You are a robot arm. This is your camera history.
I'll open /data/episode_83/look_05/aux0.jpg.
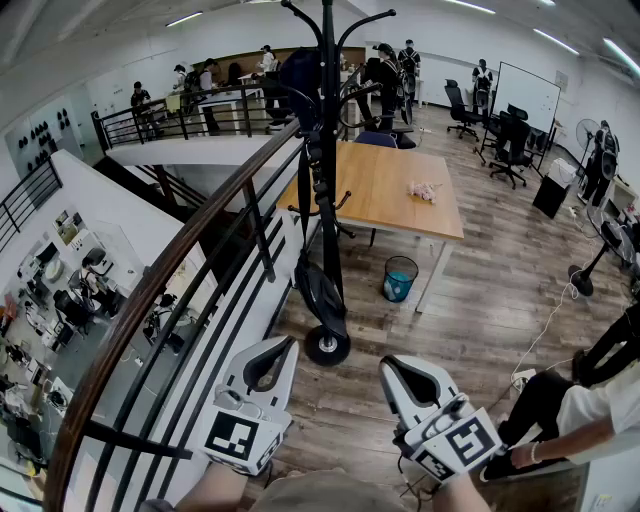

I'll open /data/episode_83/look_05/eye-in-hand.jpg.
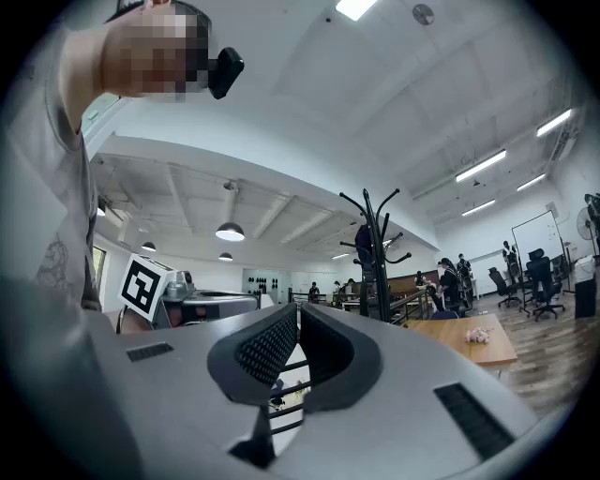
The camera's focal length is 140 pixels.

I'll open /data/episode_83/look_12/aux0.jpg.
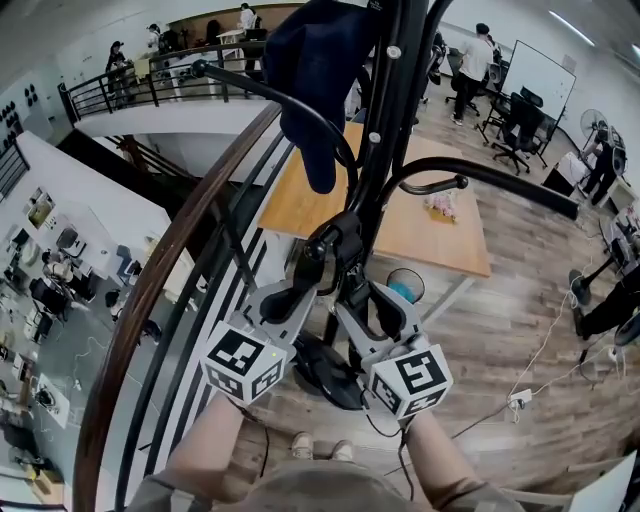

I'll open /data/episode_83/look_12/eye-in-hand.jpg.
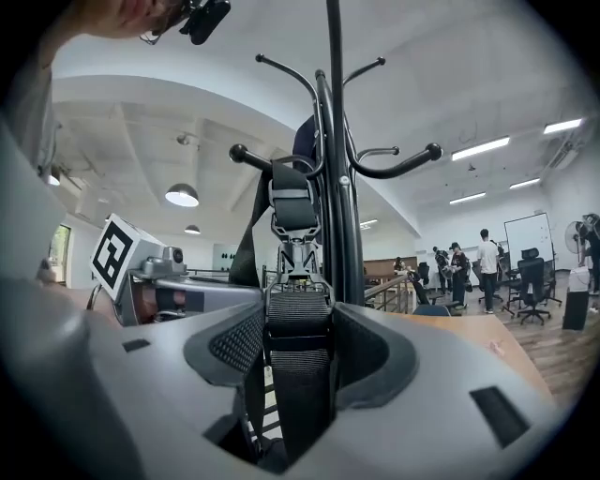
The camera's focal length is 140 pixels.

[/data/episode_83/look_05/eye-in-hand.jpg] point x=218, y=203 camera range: 338 cm.
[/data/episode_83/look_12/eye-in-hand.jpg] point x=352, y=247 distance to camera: 15 cm.
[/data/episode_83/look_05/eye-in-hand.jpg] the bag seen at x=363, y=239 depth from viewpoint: 63 cm.
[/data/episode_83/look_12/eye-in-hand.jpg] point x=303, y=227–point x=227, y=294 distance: 9 cm.
